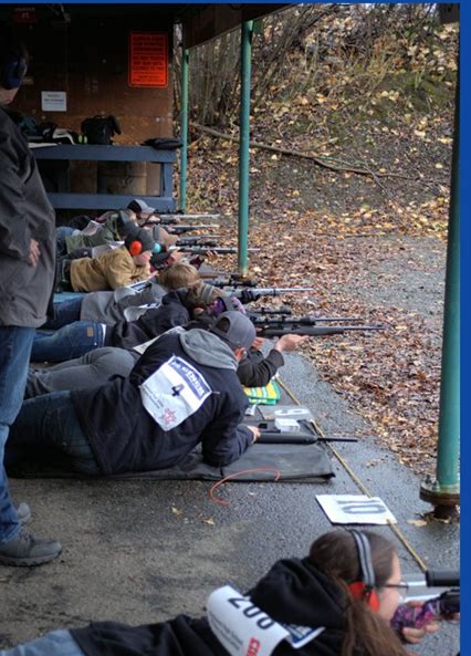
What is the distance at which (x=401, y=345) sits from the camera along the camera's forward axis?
8512 mm

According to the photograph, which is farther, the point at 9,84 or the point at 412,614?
the point at 9,84

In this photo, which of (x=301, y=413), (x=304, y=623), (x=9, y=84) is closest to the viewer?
(x=304, y=623)

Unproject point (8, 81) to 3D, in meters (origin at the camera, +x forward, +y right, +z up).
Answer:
(3.30, -0.77, 0.83)

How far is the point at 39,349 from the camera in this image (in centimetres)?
642

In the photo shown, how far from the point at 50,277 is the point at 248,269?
26.3ft

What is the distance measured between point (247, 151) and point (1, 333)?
21.9 feet

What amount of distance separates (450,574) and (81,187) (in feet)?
33.7

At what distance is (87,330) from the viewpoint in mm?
6351

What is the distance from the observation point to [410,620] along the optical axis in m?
2.61

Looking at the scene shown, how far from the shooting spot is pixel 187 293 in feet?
19.8

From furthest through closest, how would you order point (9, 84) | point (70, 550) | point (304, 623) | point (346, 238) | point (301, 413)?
1. point (346, 238)
2. point (301, 413)
3. point (70, 550)
4. point (9, 84)
5. point (304, 623)

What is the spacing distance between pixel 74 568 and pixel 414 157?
15083mm

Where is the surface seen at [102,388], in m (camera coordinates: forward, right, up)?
(4.46, -0.61, -0.28)

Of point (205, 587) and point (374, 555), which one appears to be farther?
point (205, 587)

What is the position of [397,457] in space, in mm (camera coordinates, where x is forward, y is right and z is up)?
(5473, 907, -725)

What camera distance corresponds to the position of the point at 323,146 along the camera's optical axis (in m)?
17.9

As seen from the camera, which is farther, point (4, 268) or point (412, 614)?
point (4, 268)

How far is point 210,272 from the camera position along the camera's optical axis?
927cm

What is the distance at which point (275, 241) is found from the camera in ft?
46.5

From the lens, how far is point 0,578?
12.0 feet

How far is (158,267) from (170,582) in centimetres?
464

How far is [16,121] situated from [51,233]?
59 centimetres
